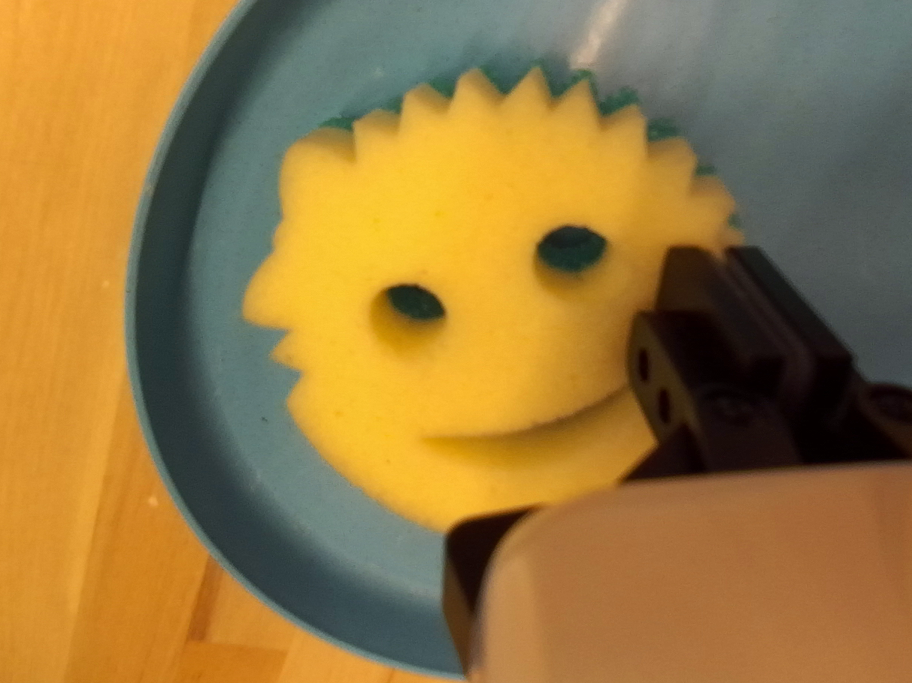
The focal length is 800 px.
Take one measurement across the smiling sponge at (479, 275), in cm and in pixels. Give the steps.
Physical size ≈ 9.4 cm
Opposite edges: (386, 507), (553, 95)
Size in the image = √((553 − 386)² + (507 − 95)²) = 445 px
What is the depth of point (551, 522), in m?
0.077
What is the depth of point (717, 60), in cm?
19.1
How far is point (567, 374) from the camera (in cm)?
16.4
